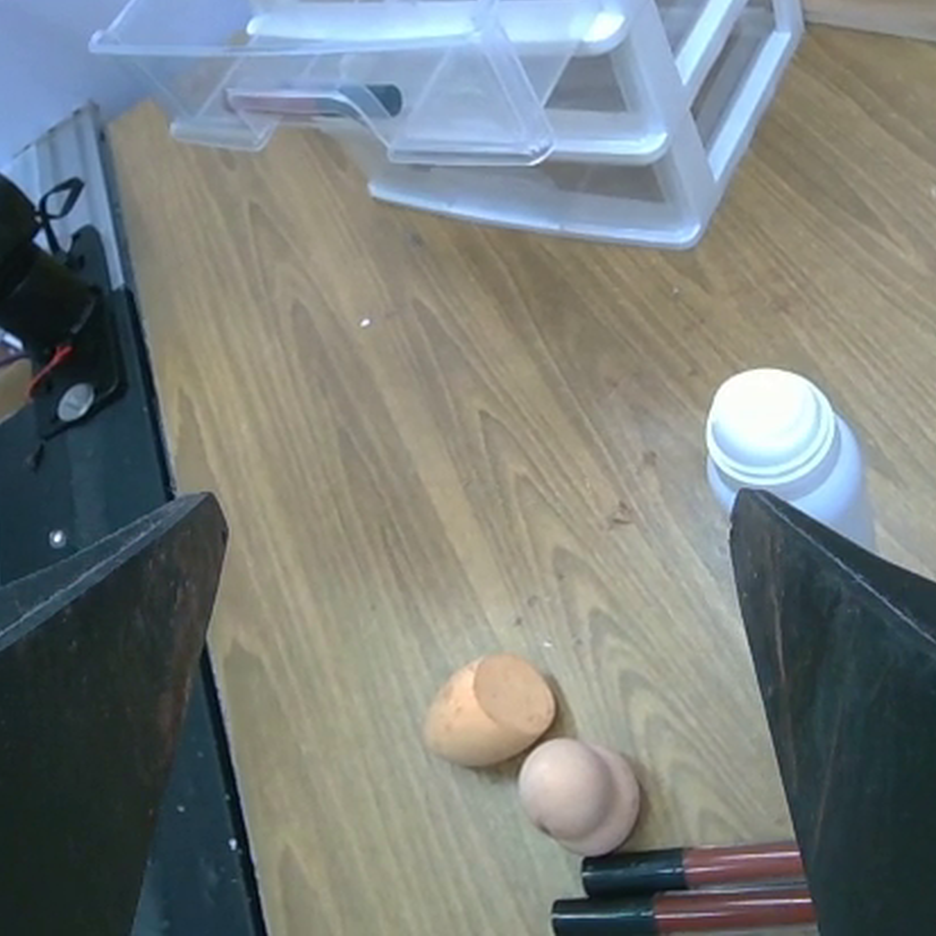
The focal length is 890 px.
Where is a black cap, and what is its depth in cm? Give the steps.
Position in the image: (656, 869)
Edges: (581, 878), (682, 869)
Apparent size = sqrt((682 - 581)^2 + (878 - 869)^2) = 101 px
Actual size ≈ 3.7 cm
Depth = focal length * actual size / apparent size = 890 * 3.7 / 101 = 32.6 cm
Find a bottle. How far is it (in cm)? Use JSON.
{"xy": [778, 438], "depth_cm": 22.5}
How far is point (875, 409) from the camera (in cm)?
37.8
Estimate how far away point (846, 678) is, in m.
0.099
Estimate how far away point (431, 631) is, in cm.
41.1
